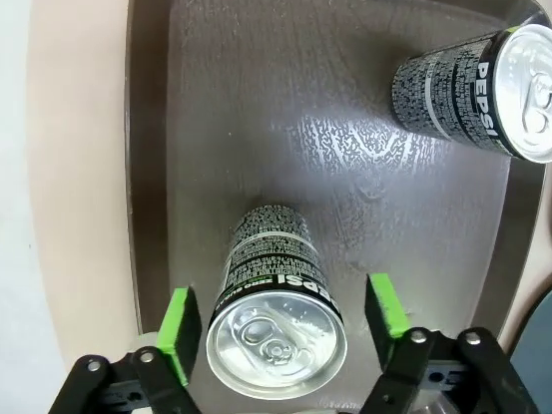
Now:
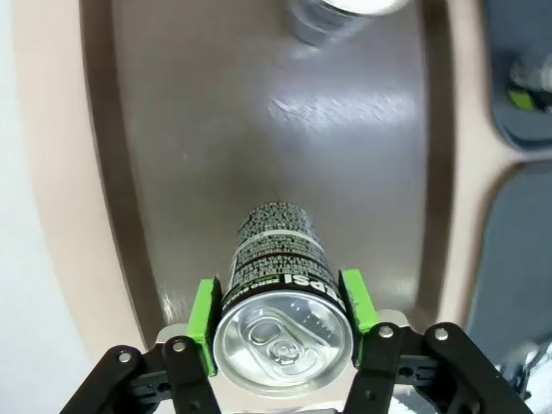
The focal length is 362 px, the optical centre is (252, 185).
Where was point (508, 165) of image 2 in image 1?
out of view
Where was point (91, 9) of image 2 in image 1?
[140, 34]
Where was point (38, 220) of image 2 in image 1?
[38, 276]
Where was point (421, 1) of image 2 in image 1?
hidden
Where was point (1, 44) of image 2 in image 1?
[10, 51]
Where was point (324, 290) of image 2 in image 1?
on the gripper
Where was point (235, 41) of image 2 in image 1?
[323, 113]
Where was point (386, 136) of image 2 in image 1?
[461, 244]
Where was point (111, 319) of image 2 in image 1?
hidden
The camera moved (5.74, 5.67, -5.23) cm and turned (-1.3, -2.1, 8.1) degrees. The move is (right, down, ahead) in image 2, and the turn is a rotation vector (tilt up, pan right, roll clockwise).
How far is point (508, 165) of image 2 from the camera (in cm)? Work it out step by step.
In image 1: out of view, so can't triangulate
Depth ≈ 29.0 cm
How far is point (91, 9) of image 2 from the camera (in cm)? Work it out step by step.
In image 1: (140, 34)
Lens distortion: too large to triangulate
Depth ≈ 24.2 cm
